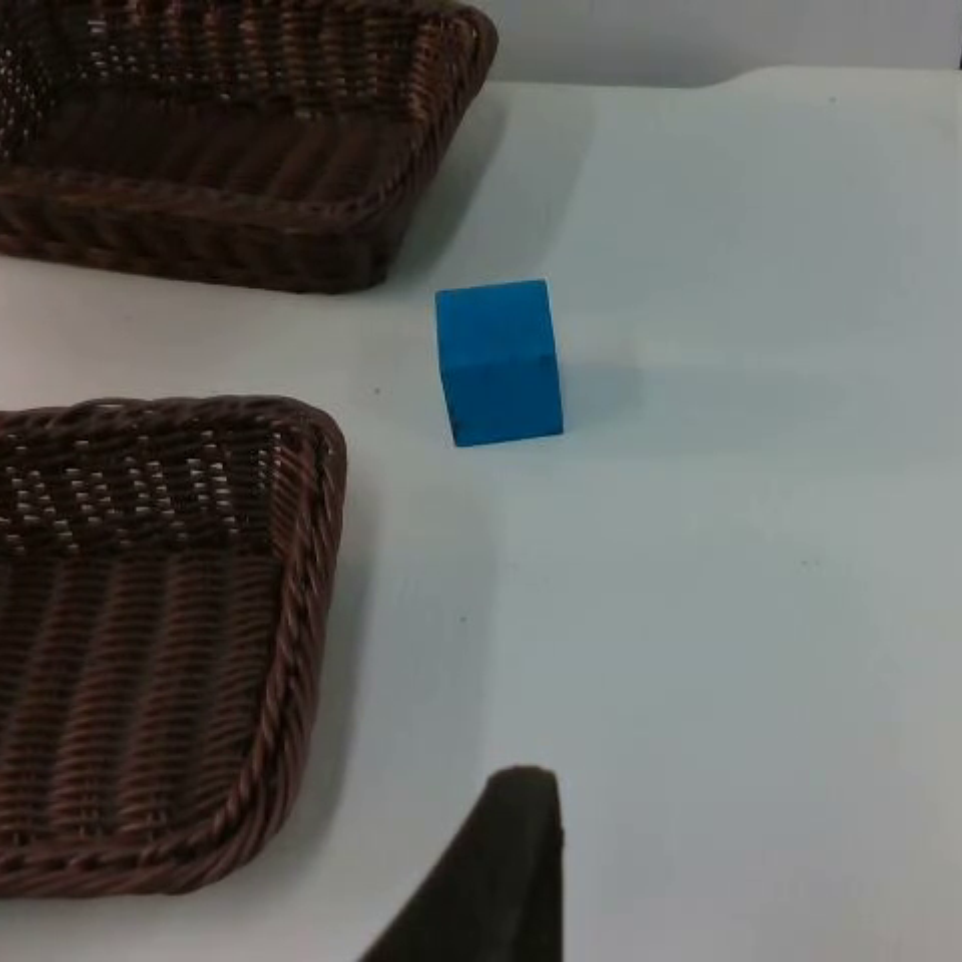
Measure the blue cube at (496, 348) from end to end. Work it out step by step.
Physical size: about 6.6 cm
Edge pixels: (488, 287), (508, 440)
Size in pixels = sqrt((508 - 488)^2 + (440 - 287)^2) = 154 px
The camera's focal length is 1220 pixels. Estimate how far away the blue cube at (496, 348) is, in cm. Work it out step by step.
Distance = focal length * physical size / size in pixels = 1220 * 6.6 / 154 = 52.3 cm
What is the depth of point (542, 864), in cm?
9.2
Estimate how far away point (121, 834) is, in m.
0.409
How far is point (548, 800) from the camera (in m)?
0.106
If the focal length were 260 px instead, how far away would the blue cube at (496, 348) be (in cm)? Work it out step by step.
Distance = focal length * physical size / size in pixels = 260 * 6.6 / 154 = 11.1 cm
